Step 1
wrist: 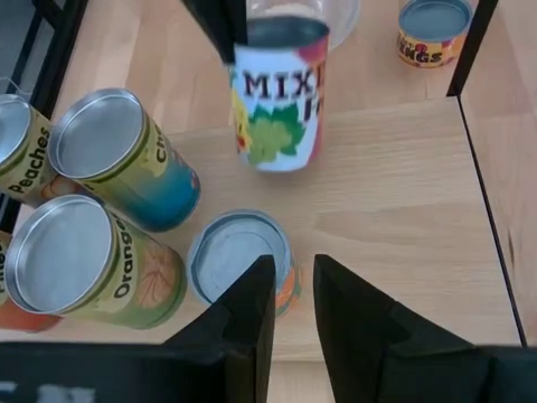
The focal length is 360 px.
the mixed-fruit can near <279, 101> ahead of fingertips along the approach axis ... 133 mm
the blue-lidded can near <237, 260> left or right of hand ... Left
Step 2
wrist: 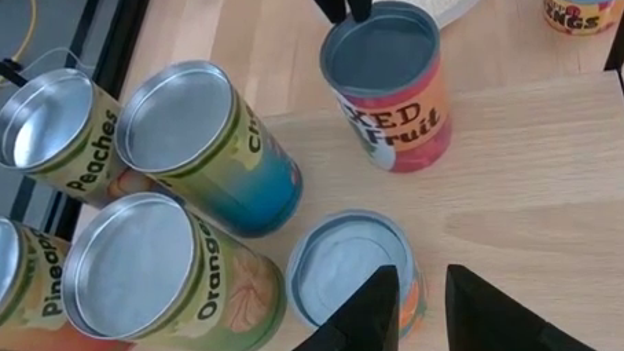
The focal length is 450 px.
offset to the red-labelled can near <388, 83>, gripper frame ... Left by 5 mm, then up by 35 mm, then forward by 142 mm
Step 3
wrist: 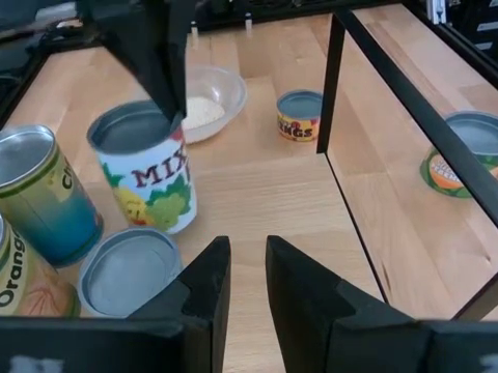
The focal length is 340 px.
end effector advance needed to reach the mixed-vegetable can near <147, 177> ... 116 mm
